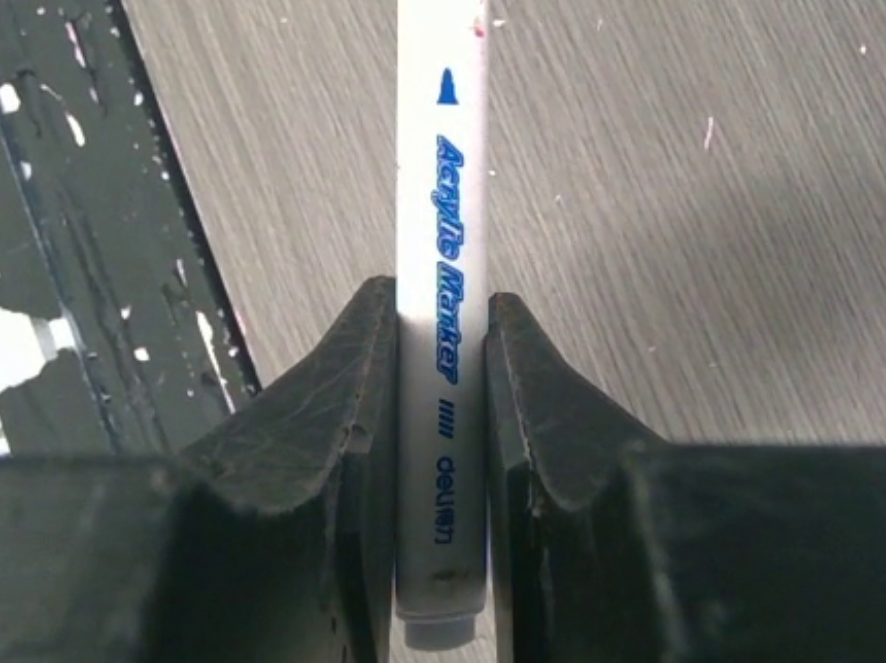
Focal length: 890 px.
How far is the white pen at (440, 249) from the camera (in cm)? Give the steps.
Actual span ≈ 1.2 cm
Edges: (396, 249), (487, 249)
Span in the image = 487 - 396 = 91 px
Depth = focal length · actual span / span in the image = 890 · 1.2 / 91 = 11.7 cm
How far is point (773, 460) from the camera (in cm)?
3.4
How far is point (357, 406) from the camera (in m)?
0.092
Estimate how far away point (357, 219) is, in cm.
30.9
